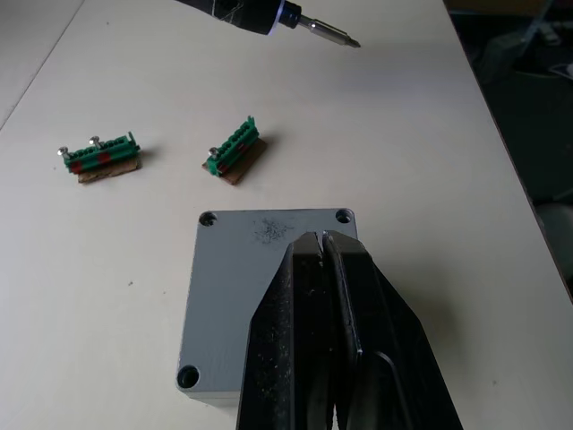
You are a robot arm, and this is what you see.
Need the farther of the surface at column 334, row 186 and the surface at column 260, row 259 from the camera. The surface at column 334, row 186.
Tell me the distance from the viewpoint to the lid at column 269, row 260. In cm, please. 15.0 cm.
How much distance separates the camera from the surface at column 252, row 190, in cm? 24.3 cm.
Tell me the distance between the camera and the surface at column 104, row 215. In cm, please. 23.3 cm.
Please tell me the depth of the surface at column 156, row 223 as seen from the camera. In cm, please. 23.0 cm.
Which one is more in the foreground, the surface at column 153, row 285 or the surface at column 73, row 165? The surface at column 153, row 285.
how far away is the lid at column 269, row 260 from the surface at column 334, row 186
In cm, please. 10.8 cm.
